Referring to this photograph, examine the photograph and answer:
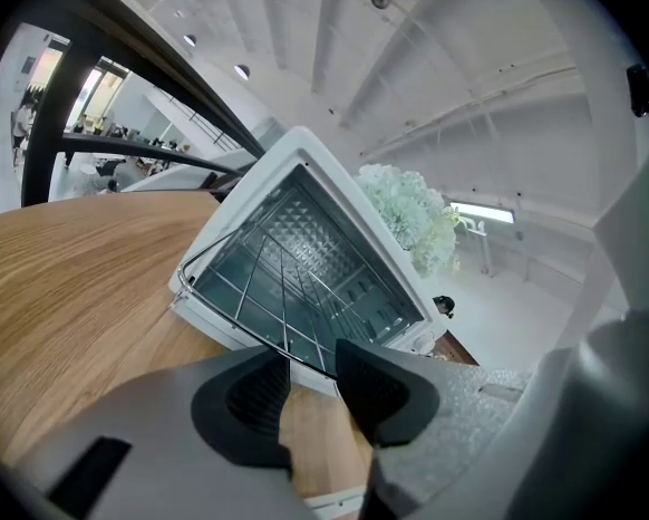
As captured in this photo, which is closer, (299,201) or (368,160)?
(299,201)

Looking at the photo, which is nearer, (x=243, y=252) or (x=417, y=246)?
(x=417, y=246)

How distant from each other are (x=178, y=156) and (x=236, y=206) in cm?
55.1

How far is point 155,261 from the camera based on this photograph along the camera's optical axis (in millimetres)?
187

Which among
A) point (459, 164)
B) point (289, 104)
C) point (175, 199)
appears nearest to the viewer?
point (175, 199)

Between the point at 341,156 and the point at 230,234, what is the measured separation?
18.103 feet

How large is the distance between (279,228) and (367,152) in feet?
16.80

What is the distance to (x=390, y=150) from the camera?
3419mm

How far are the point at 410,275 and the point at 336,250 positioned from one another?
0.857 feet

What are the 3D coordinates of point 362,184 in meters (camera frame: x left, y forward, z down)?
(-0.049, 0.199, -0.094)

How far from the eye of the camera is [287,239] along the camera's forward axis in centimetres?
42.3

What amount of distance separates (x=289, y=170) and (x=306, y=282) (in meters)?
0.37

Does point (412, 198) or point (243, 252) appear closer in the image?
point (412, 198)

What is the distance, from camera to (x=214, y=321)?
7.54 inches

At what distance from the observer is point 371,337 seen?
1.058ft

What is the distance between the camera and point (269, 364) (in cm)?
7.9

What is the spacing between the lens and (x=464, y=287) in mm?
2779

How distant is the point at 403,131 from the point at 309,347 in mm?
3933

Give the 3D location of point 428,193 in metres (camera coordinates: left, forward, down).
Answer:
(-0.131, 0.185, -0.082)

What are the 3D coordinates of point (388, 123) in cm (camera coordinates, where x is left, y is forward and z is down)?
(-143.5, 295.4, -294.7)

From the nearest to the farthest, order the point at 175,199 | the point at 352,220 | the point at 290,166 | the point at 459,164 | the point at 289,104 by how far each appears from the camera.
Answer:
the point at 290,166 → the point at 352,220 → the point at 175,199 → the point at 459,164 → the point at 289,104

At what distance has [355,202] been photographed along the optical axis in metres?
0.17

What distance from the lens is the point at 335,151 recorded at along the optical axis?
4.57 m
